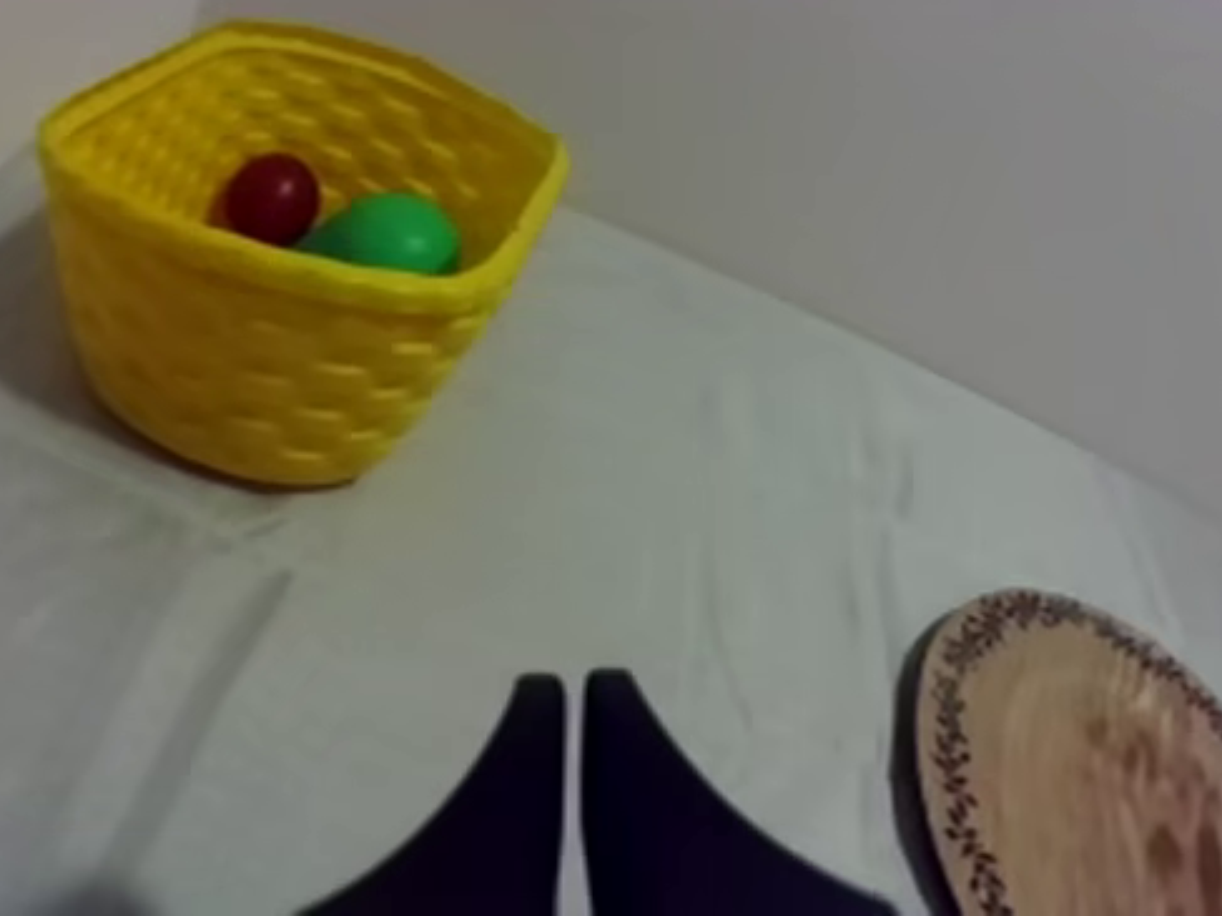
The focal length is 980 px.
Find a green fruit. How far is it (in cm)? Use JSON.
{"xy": [382, 232], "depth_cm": 40.9}
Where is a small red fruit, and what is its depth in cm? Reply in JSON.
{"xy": [269, 194], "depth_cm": 43.9}
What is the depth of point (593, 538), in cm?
40.6
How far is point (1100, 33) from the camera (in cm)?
50.8
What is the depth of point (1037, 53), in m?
0.527
